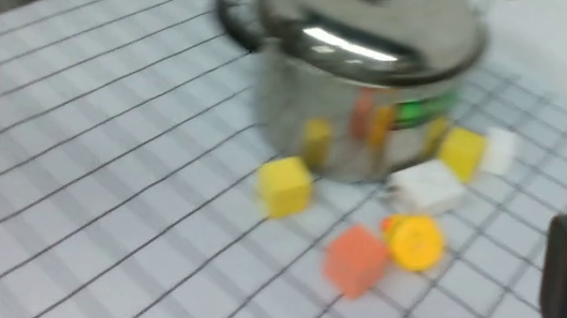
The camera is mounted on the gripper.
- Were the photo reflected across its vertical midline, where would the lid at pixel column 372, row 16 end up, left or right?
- Left.
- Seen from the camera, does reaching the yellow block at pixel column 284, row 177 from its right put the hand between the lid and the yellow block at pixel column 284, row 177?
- Yes.
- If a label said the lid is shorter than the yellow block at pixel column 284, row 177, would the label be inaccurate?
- Yes.
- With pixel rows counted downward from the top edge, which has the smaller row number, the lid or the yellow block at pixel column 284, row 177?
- The lid.
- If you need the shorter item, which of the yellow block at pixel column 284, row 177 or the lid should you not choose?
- The lid.
